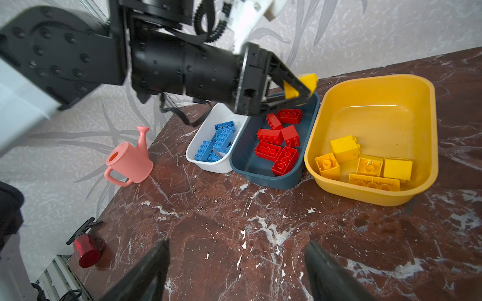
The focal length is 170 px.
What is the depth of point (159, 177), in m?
0.595
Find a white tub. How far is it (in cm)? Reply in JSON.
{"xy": [221, 115], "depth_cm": 58.8}
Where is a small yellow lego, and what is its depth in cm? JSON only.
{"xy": [345, 147], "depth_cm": 32.0}
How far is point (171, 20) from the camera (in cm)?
15.8
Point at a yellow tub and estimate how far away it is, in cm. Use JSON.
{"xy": [380, 109], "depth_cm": 36.6}
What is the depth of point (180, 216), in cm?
44.8
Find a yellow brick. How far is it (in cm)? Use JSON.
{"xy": [397, 169], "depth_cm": 27.1}
